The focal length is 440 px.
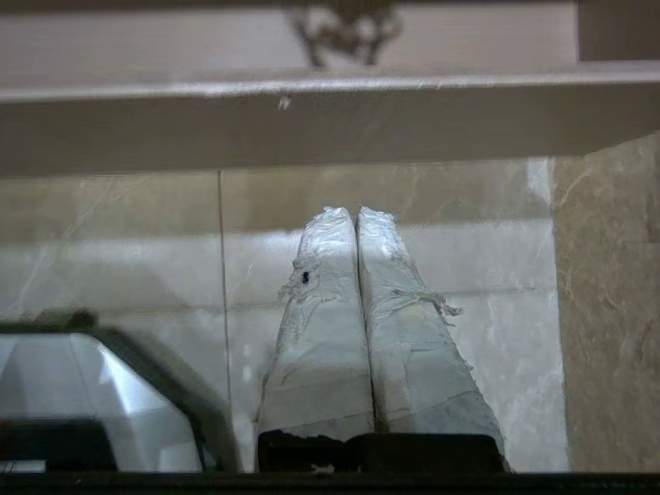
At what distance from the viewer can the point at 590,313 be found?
0.68 meters

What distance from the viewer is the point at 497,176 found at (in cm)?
73.3

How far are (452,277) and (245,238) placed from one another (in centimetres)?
33.8

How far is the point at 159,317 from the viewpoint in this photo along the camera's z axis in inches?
27.00

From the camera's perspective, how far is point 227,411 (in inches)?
27.43

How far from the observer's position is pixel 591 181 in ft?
2.14

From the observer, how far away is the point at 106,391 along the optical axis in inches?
18.41

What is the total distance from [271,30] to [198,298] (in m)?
0.40

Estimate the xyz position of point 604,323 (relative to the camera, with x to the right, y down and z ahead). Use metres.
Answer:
(0.392, 0.109, 0.647)

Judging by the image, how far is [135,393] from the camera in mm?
483

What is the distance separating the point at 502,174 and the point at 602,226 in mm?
166

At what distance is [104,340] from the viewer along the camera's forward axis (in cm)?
48.9

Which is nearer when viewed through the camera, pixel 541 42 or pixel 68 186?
pixel 541 42

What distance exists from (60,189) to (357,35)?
0.50m

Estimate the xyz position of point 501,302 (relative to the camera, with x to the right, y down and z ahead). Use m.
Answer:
(0.280, 0.090, 0.737)

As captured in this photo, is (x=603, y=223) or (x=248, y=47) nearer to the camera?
(x=248, y=47)

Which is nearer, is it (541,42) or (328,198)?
(541,42)

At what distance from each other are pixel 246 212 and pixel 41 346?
1.094ft

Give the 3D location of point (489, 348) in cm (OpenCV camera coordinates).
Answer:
(26.1, 16.5, 73.5)

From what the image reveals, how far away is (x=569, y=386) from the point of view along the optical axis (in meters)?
0.73

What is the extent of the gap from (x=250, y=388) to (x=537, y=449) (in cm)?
48.3
